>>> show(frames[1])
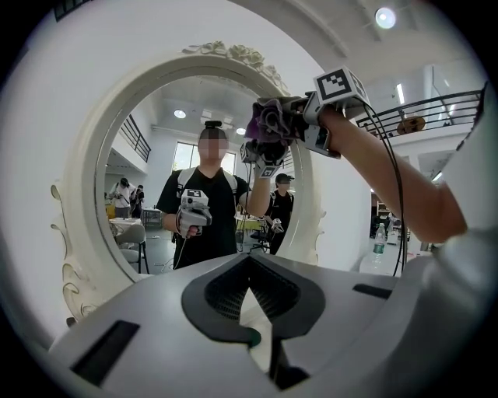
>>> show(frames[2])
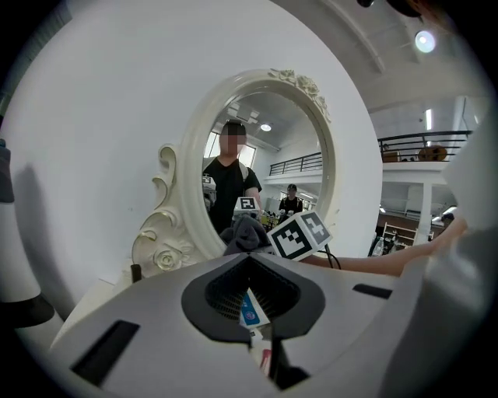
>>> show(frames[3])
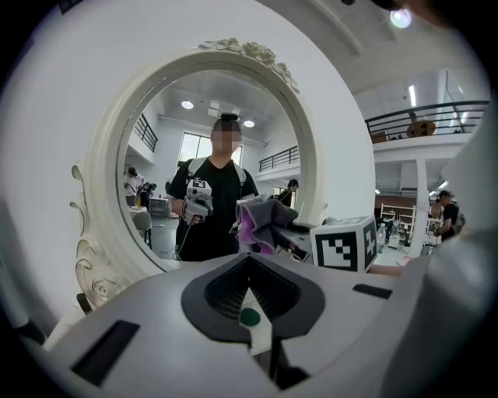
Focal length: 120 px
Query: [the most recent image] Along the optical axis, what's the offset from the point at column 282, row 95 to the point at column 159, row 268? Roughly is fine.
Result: Around -12 cm
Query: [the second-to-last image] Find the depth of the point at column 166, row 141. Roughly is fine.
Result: Around 19 cm
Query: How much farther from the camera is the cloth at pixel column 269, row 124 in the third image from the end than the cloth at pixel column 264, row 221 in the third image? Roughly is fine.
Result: 4 cm
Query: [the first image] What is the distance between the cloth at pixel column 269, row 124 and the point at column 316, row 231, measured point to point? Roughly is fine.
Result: Around 31 cm
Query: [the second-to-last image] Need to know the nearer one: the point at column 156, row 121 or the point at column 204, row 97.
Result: The point at column 156, row 121
